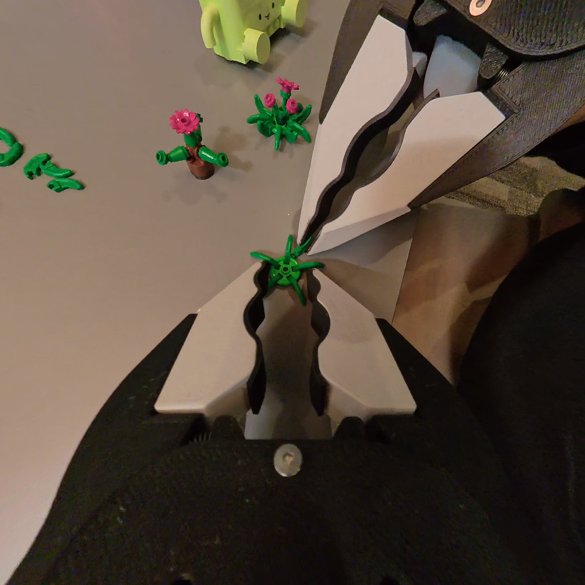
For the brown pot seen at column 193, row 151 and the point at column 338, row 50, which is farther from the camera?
My answer is the brown pot seen at column 193, row 151.
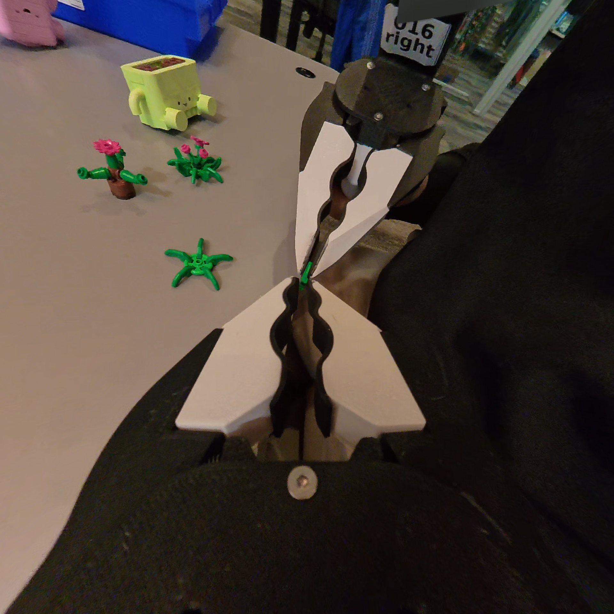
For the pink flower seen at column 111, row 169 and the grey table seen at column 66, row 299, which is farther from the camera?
My answer is the pink flower.
